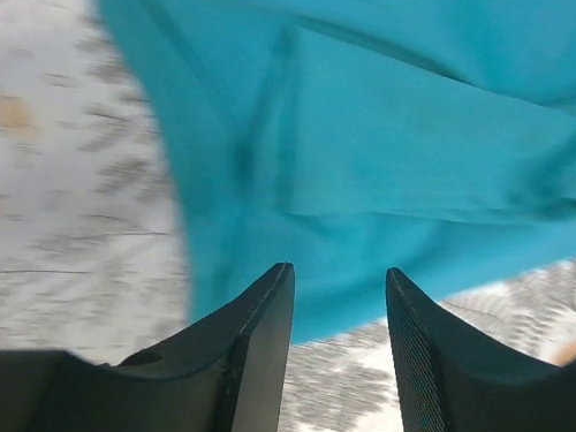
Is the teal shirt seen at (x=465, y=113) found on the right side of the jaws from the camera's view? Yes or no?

yes

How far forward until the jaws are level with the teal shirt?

9.8 centimetres

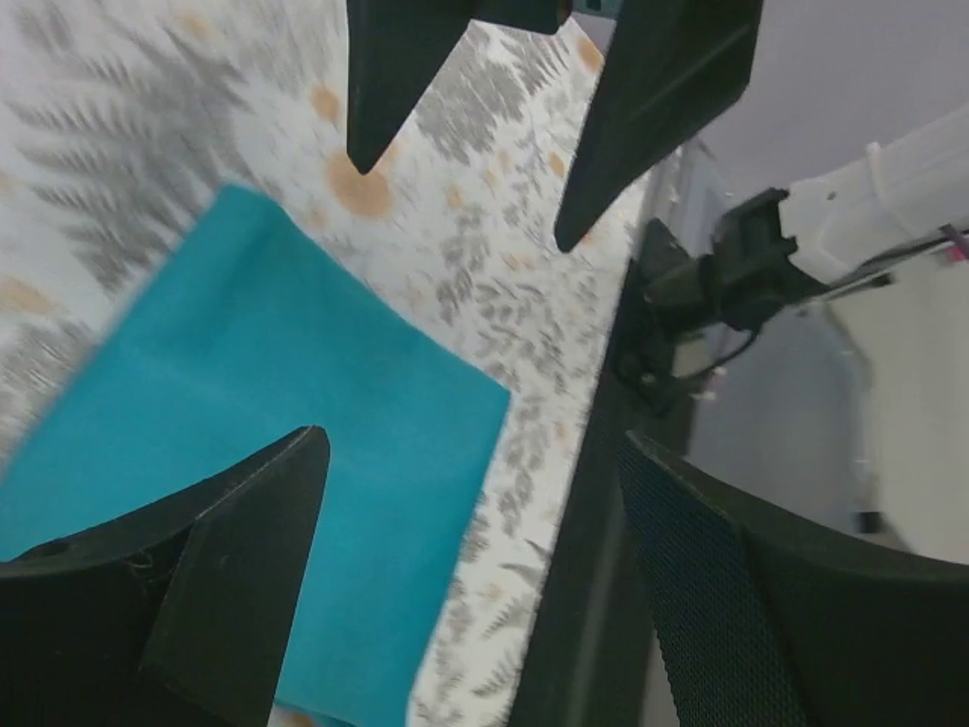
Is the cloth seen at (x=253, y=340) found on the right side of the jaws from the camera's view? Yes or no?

no

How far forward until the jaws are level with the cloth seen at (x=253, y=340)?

11.2 centimetres

